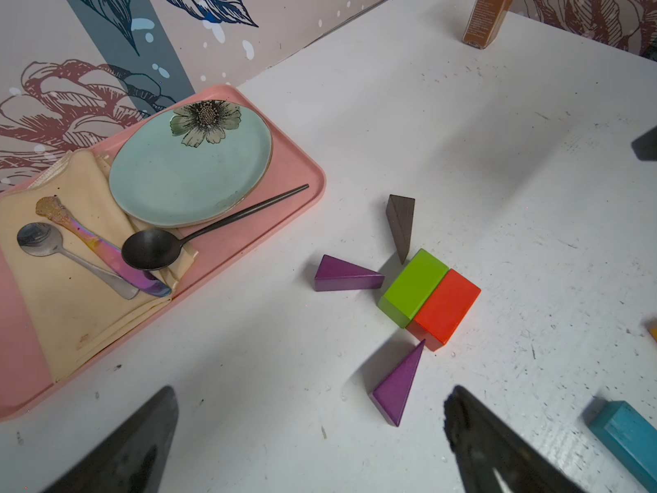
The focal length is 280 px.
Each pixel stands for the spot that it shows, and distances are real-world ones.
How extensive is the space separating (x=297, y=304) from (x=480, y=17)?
0.498m

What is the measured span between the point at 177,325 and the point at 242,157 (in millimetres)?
200

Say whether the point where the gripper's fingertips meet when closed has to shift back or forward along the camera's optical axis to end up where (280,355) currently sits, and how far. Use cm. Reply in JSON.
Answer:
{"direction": "forward", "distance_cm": 15.2}

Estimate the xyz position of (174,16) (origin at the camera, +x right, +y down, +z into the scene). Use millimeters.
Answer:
(-208, -289, 352)

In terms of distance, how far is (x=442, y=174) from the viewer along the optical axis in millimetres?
345

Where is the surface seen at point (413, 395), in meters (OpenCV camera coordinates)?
(0.069, 0.114, 0.235)

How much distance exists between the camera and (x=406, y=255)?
10.65 inches

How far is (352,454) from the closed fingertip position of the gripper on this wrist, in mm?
158

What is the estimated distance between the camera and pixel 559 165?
0.351 meters

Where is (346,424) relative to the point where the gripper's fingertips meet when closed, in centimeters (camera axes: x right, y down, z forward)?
(2.0, 8.4, 12.9)

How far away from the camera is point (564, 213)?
1.047 ft

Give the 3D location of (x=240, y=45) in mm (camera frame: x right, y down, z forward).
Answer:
(-144, -306, 435)

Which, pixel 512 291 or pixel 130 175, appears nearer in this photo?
pixel 512 291

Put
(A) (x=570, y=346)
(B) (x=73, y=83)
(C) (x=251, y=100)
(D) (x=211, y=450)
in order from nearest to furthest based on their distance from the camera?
1. (D) (x=211, y=450)
2. (A) (x=570, y=346)
3. (B) (x=73, y=83)
4. (C) (x=251, y=100)

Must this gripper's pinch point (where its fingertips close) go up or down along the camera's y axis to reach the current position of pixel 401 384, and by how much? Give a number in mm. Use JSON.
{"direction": "down", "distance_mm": 47}

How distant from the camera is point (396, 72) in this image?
0.444 meters

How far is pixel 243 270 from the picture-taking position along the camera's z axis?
286 millimetres

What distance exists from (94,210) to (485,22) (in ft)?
1.992

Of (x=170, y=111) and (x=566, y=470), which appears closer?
(x=566, y=470)

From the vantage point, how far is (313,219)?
1.035 feet

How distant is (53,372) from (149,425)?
0.230 m

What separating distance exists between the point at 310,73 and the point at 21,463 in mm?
536

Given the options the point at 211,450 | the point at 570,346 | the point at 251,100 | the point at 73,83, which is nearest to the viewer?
the point at 211,450

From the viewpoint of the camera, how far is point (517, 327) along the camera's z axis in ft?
0.858

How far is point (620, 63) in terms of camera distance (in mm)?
444

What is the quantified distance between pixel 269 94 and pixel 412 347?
15.31 inches
